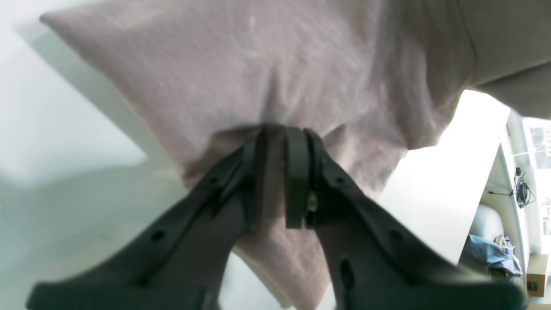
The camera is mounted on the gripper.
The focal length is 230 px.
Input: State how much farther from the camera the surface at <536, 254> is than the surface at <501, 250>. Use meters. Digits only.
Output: 0.21
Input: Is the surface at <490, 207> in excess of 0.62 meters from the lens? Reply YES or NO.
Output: YES
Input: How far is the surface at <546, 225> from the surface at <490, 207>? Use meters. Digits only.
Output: 0.53
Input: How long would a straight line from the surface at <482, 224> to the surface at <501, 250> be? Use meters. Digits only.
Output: 0.14
